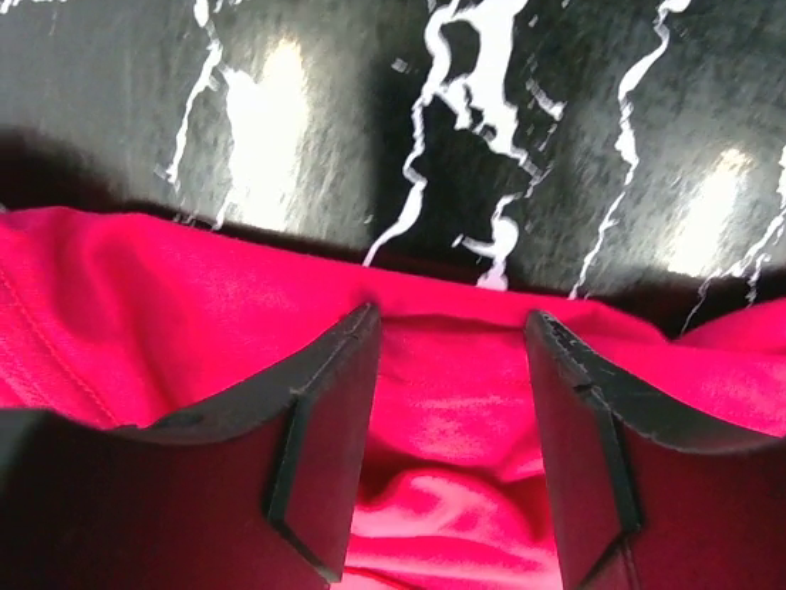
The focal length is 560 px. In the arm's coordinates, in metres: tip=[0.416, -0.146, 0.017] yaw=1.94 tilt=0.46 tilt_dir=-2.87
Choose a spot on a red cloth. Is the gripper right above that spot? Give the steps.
Red cloth: at (134, 316)
Where the gripper would land: (449, 324)
Error right in the picture ~ -0.084 m
Error up in the picture ~ 0.002 m
Picture right, in the arm's axes = (cos(yaw), sin(yaw)) = (cos(1.94), sin(1.94)) = (-0.361, 0.933)
Picture up, in the arm's axes = (-sin(yaw), cos(yaw)) = (-0.933, -0.361)
Move = error right * picture right + error up * picture up = -0.084 * (-0.361, 0.933) + 0.002 * (-0.933, -0.361) = (0.028, -0.079) m
Goal = tip + move = (0.416, -0.146) + (0.028, -0.079) = (0.444, -0.225) m
Distance to move = sqrt(0.028**2 + (-0.079)**2) = 0.084 m
Lined up (within 0.02 m)? 0.084 >= 0.02, so no
